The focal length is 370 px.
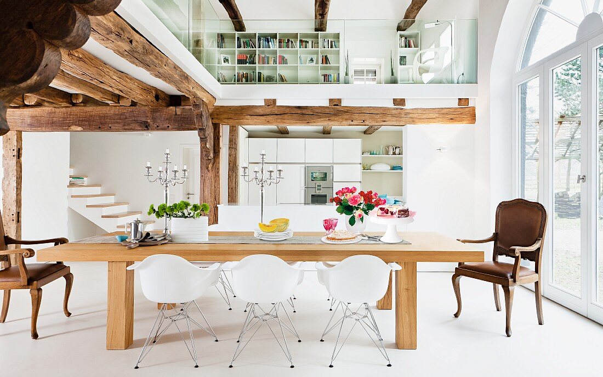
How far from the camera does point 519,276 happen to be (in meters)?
3.04

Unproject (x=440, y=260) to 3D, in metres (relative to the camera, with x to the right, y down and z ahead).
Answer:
(0.98, 0.51, 2.62)

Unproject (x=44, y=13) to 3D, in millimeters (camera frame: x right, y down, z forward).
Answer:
(-811, -549, 1176)

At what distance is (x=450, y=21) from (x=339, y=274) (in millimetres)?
4455

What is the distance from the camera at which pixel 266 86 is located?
17.7 feet

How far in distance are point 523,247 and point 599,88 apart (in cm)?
158

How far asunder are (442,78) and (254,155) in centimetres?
376

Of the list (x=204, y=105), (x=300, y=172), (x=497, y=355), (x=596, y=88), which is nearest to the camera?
(x=497, y=355)

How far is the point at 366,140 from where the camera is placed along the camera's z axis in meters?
8.10

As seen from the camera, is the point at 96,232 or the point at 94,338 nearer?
the point at 94,338

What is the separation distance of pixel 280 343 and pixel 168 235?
4.08ft

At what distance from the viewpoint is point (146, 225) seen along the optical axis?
120 inches

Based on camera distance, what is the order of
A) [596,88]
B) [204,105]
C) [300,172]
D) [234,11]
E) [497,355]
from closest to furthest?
[497,355]
[596,88]
[204,105]
[234,11]
[300,172]

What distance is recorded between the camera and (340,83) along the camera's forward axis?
5.42 metres

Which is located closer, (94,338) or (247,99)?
(94,338)

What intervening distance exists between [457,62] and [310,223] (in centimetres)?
309

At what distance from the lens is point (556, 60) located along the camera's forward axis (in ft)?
12.4

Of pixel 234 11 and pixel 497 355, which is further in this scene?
pixel 234 11

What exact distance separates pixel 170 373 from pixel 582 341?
9.96ft

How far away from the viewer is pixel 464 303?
378cm

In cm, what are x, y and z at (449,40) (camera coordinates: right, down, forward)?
(209, -210, 529)

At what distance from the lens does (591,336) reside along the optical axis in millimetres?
2959

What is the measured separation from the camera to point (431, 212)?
17.6ft
